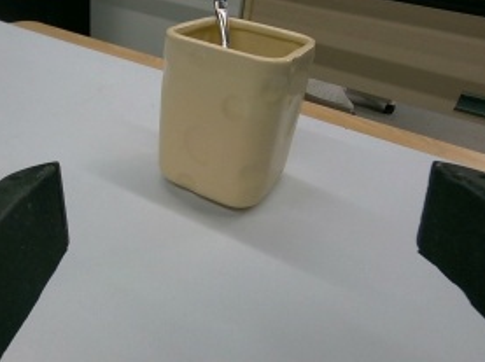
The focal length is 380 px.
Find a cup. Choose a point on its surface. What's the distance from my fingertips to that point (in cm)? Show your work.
Where the fingertips would meet: at (239, 174), depth ≈ 11.2 cm
Cup: at (231, 88), depth ≈ 21.4 cm
Forward = object depth - fingertip depth = 21.4 - 11.2 = 10.2 cm
Right of the fingertips ≈ 0.4 cm
Down from the fingertips ≈ -4.2 cm
Distance = √(forward² + right² + down²) = √(10.2² + 0.4² + (-4.2)²) = 11.0 cm
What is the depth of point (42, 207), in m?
0.079
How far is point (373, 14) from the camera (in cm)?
125.0
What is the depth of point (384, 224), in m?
0.264
